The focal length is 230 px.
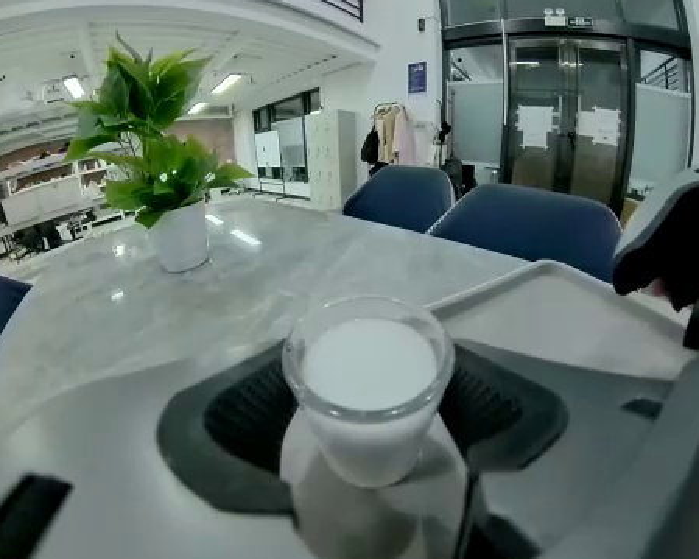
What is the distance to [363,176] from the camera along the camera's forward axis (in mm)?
3936

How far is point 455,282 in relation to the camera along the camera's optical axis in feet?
0.905

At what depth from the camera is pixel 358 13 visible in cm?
228.9

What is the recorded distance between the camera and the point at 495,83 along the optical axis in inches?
82.66

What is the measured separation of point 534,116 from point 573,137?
1.948 ft

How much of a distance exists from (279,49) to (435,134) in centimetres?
285.0

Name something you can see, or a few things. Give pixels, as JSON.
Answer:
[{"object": "cup", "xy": [369, 385]}]

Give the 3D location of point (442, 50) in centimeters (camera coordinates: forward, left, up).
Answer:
(222.9, -134.7, 327.4)

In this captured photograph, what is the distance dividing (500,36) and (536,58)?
0.581 meters

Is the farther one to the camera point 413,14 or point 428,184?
point 413,14

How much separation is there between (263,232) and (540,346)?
47.4 cm

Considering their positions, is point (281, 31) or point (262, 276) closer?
point (262, 276)

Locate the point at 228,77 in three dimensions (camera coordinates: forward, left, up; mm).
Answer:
(2771, 2134, 3229)

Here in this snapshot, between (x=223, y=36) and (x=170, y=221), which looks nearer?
(x=170, y=221)

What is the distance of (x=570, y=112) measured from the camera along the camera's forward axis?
1.718 m

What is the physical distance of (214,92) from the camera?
336.1 cm

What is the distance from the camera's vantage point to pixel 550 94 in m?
1.755

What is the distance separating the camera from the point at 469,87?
2.349 metres
